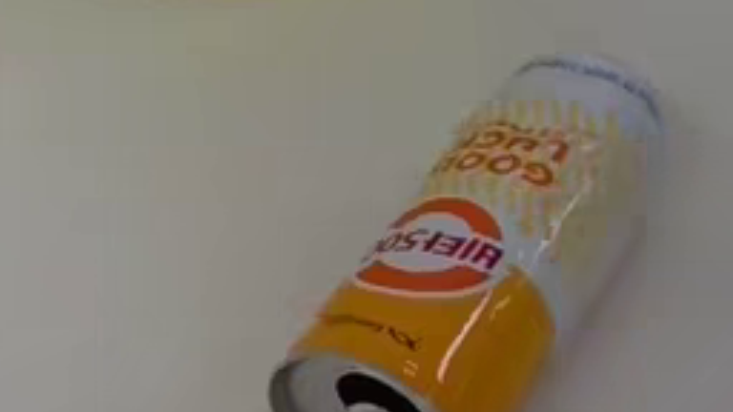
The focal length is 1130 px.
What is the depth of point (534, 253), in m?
0.262
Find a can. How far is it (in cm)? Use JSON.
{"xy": [433, 353], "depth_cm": 24.1}
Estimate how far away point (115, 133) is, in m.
0.412
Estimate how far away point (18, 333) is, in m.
0.342
